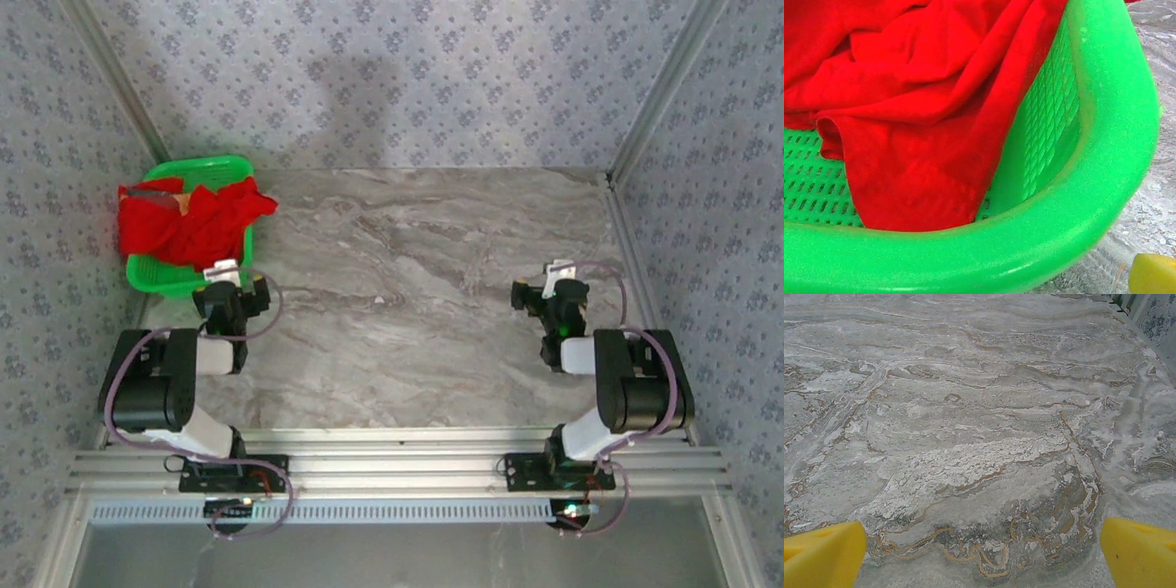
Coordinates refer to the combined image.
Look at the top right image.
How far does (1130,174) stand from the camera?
0.242ft

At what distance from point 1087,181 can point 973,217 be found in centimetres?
9.9

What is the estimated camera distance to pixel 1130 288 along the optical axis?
95mm

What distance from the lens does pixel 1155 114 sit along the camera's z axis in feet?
0.278

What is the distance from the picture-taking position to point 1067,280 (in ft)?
0.485

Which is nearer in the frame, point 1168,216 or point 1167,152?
point 1168,216

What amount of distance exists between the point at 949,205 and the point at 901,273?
0.102 m

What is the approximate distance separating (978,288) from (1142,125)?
58mm

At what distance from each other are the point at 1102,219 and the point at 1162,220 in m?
0.122

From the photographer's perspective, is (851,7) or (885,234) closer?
(885,234)

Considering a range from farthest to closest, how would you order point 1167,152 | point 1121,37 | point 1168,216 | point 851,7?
point 851,7 → point 1167,152 → point 1168,216 → point 1121,37

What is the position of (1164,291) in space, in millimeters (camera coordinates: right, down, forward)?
(47, 37, 79)

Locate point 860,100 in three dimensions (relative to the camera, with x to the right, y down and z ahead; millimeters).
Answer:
(-74, -29, 192)

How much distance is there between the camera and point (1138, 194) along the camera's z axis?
17.7cm

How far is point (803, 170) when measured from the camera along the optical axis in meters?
0.192

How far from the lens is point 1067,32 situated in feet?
0.419

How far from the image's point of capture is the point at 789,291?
63mm
